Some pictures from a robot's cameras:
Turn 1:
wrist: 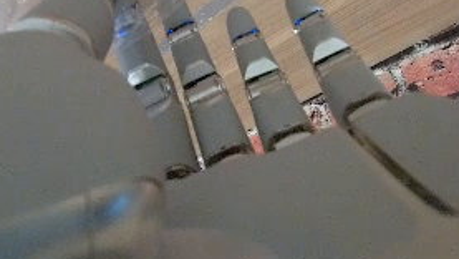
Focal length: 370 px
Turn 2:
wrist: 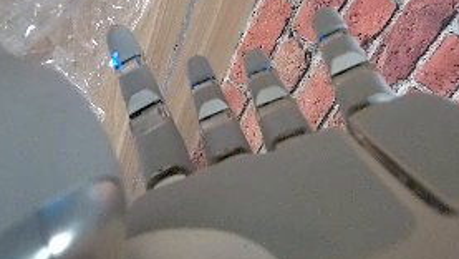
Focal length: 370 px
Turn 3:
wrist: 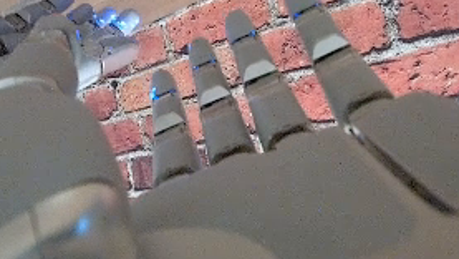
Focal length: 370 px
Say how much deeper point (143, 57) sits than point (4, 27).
Around 391 mm deeper.

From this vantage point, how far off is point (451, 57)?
Close to 439 mm.

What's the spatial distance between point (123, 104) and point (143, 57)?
About 97 mm apart.

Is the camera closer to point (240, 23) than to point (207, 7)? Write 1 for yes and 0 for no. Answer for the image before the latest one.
0

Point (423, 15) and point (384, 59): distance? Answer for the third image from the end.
The distance is about 74 mm.

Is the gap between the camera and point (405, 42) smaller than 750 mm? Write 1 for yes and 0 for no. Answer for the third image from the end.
1

